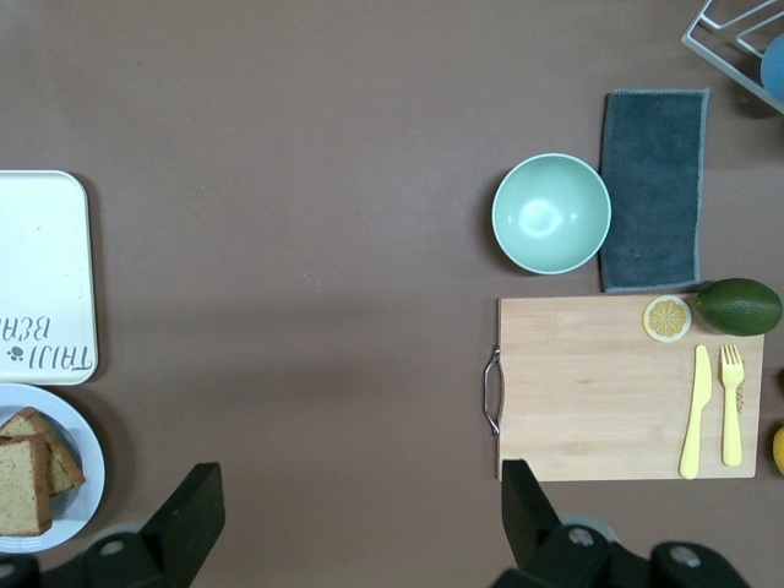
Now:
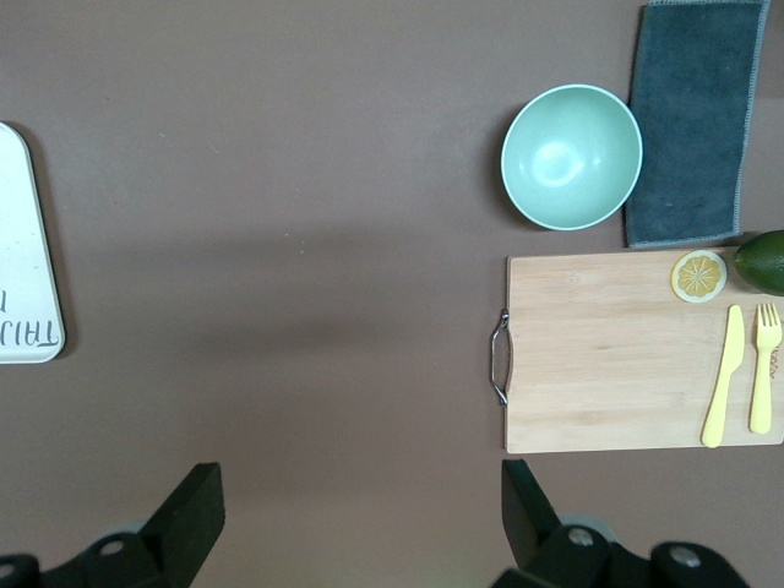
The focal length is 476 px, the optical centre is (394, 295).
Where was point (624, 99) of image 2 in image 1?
[595, 167]
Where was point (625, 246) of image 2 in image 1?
[602, 291]
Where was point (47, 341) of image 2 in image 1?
[80, 365]
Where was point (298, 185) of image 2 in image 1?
[316, 232]
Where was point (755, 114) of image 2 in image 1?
[705, 182]
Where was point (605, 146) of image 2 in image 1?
[580, 204]
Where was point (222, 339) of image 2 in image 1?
[240, 368]
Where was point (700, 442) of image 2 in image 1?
[678, 474]
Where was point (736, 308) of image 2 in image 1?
[702, 347]
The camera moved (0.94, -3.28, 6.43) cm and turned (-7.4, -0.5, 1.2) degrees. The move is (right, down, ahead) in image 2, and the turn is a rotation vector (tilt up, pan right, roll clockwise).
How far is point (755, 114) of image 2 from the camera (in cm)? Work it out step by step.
Same point in image 1: (705, 182)
Lens distortion: small
With the camera's turn undone = (705, 182) rotated by (7.4, 0.5, -1.2) degrees = (721, 107)
Disparity in x = 721 - 755 = -34 px
Pixels from centre = 721 - 394 = 327 px
Depth = (focal length * move right - pixels from centre * move ahead) / disparity = (476 * 0.94 - 327 * 6.43) / (-34) = (447.44 - 2102.61) / (-34) = -1655.17 / (-34) = 48.7 cm
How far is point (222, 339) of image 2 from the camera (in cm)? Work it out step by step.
Same point in image 1: (240, 368)
Lens distortion: small
With the camera's turn undone = (240, 368) rotated by (7.4, 0.5, -1.2) degrees = (247, 309)
Disparity in y = 309 - 339 = -30 px
Pixels from centre = 309 - 295 = 14 px
Depth = (focal length * move down - pixels from centre * move ahead) / disparity = (476 * (-3.28) - 14 * 6.43) / (-30) = (-1561.28 - 90.02) / (-30) = -1651.3 / (-30) = 55.0 cm
